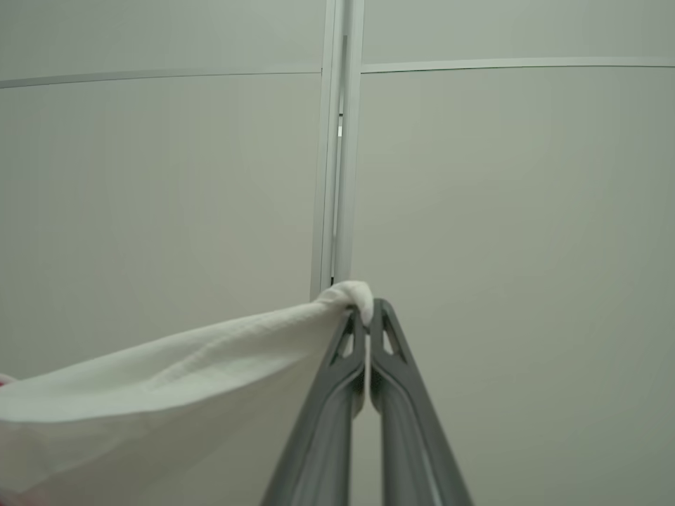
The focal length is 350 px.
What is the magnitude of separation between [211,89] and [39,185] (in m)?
0.42

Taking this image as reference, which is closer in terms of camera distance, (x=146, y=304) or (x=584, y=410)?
(x=584, y=410)

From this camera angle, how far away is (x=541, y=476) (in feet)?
1.73

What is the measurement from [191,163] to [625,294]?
33.37 inches

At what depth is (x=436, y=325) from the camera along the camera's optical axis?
607 mm

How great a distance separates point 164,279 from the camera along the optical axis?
704 mm

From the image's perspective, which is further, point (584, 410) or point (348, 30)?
point (348, 30)

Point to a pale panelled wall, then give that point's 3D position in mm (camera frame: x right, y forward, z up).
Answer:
[548, 211], at (375, 598, 75)

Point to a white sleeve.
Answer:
[159,379]

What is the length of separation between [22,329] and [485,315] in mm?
918

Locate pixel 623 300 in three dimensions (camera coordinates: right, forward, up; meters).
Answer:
(0.492, 0.550, -0.080)

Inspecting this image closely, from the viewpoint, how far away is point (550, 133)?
0.62 m

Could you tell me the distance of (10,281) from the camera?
0.75m

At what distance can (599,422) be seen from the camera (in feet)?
1.72

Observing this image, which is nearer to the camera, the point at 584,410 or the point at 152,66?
the point at 584,410

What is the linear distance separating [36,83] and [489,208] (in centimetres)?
102.2

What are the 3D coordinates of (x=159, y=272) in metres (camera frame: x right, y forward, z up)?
(-0.348, 0.708, -0.039)

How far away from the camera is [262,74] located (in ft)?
2.45

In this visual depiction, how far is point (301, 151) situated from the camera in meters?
0.71
